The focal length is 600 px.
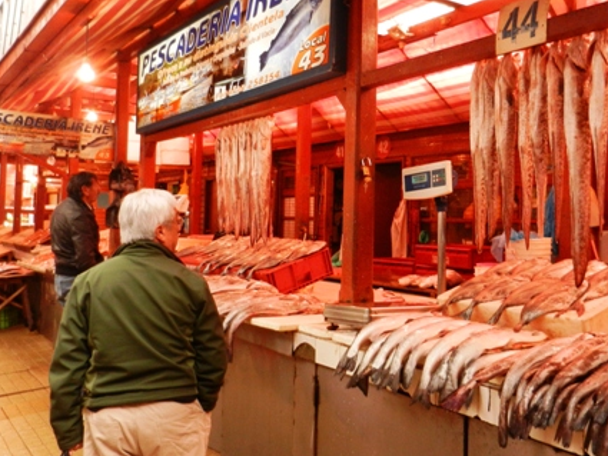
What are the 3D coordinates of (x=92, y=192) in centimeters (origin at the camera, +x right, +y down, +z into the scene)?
(-268, -47, 793)

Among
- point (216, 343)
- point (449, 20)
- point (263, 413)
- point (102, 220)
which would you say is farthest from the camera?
point (102, 220)

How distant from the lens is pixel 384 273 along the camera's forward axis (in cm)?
1046

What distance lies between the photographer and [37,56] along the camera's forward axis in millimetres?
9636

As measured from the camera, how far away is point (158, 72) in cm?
790

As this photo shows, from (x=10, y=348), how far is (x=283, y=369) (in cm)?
810

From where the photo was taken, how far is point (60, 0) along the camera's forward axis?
681 centimetres

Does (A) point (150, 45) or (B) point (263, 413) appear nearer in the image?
(B) point (263, 413)

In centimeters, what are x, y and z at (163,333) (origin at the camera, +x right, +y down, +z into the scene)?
(-72, 54, 323)

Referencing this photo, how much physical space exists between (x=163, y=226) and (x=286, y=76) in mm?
2283

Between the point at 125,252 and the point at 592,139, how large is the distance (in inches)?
102

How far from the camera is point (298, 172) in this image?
26.0ft

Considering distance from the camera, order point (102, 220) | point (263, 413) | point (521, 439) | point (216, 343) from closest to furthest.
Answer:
point (521, 439)
point (216, 343)
point (263, 413)
point (102, 220)

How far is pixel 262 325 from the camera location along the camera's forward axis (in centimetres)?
470

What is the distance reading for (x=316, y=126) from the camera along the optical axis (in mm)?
12380

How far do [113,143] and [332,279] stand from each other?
390 cm

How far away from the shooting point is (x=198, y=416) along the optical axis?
3.42 meters

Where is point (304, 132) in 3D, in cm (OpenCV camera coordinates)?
(1, -127, 788)

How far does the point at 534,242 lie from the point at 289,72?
3.07 meters

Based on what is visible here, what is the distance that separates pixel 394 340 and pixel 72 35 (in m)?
6.54

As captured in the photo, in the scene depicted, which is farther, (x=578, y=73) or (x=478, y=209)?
(x=478, y=209)

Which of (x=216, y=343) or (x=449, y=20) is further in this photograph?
(x=449, y=20)

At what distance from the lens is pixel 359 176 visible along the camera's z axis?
4.48 metres
